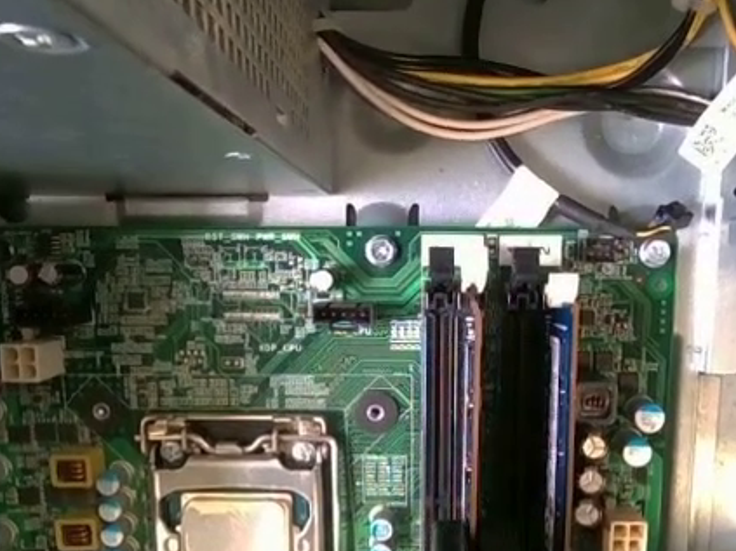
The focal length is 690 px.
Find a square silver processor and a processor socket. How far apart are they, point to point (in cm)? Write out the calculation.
Square silver processor: pixel (239, 534), depth ≈ 18.8 cm
Processor socket: pixel (242, 482), depth ≈ 18.6 cm
Difference in the image plane ≈ 1.5 cm
Depth difference = 18.8 - 18.6 = 0.2 cm
Straight-line distance = √(difference in the image plane² + depth difference²) = √(1.5² + 0.2²) = 1.5 cm
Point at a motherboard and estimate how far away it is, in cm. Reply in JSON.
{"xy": [138, 437], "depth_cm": 18.5}
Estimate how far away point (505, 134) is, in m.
0.179
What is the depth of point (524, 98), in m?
0.178
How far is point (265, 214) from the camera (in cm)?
18.5
